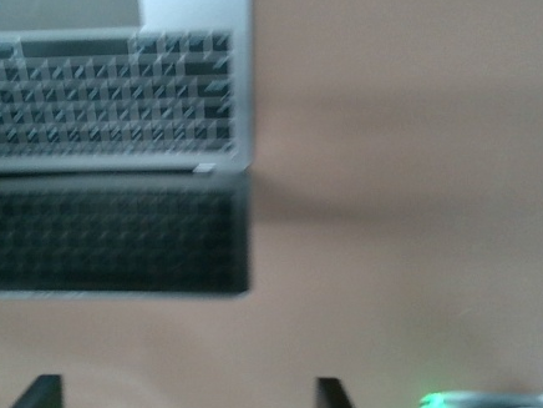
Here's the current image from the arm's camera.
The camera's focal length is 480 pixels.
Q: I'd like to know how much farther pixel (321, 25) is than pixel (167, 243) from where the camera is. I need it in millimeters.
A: Roughly 86 millimeters.
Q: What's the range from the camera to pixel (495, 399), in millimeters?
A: Roughly 590 millimeters.
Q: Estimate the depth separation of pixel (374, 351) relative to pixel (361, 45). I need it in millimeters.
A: Roughly 144 millimeters.
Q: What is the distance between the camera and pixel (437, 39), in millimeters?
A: Roughly 406 millimeters.
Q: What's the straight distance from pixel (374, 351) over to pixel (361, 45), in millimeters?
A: Roughly 330 millimeters.
